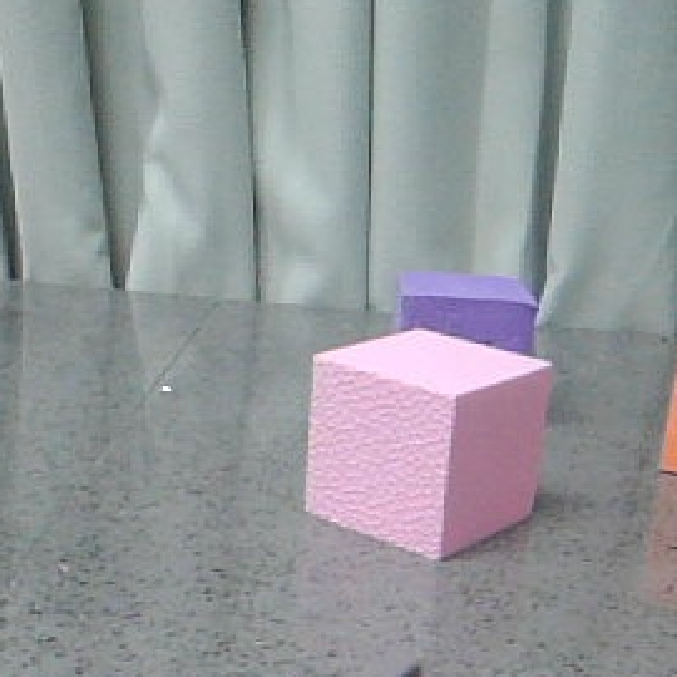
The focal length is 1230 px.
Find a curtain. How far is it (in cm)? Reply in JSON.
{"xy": [307, 101], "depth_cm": 72.4}
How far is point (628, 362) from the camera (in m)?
0.683
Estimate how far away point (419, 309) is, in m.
0.539
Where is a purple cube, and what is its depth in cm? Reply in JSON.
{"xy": [467, 312], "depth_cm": 53.7}
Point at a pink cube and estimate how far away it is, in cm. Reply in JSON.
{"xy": [430, 442], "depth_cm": 40.7}
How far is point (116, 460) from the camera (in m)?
0.486
